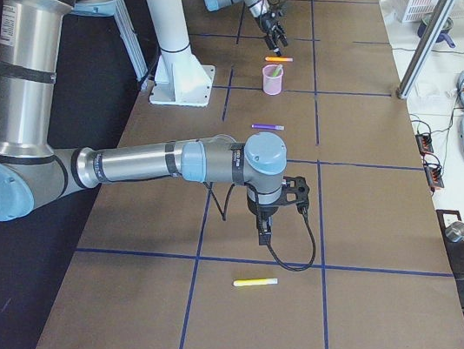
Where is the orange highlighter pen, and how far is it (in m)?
(268, 58), 1.604 m
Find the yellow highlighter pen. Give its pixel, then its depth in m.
(246, 281), 0.972 m
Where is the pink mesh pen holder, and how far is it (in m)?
(272, 78), 1.382 m
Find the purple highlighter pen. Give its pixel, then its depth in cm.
(276, 127), 133.5 cm
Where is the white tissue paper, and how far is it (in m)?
(422, 88), 1.623 m
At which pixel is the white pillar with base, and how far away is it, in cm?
(181, 79), 138.3 cm
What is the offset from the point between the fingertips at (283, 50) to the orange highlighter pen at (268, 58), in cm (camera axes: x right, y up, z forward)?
-5.4, 5.5, 25.9
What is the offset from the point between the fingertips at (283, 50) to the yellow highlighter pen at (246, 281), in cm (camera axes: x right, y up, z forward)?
-14.2, -83.4, -37.4
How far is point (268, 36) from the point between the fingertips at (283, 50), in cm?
11.8
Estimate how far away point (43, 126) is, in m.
0.60
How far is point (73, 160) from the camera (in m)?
0.71
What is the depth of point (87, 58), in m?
1.16
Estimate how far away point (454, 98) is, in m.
1.58
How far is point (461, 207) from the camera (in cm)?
124.2
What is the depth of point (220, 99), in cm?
143.9
